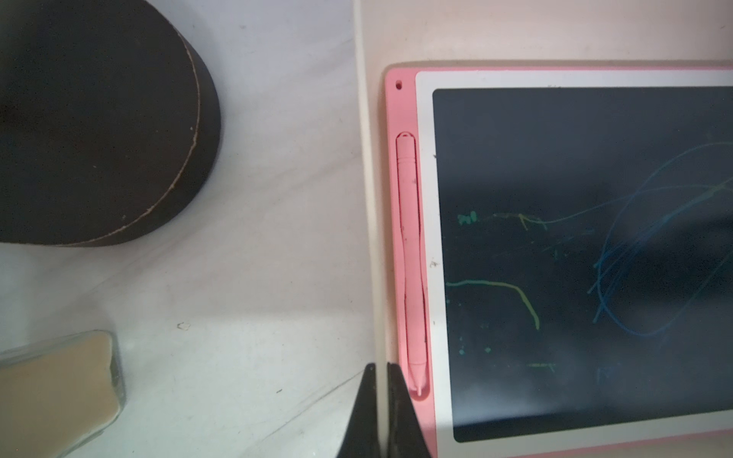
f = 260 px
depth of the pink stylus @ (413, 258)
=> From the lens, the pink stylus @ (413, 258) is about 12.0 centimetres away.
How much lateral travel brings the tool tip in line with the pink stylus @ (413, 258)?
=> Taken left-right from the claw, the pink stylus @ (413, 258) is located 1.6 centimetres to the right.
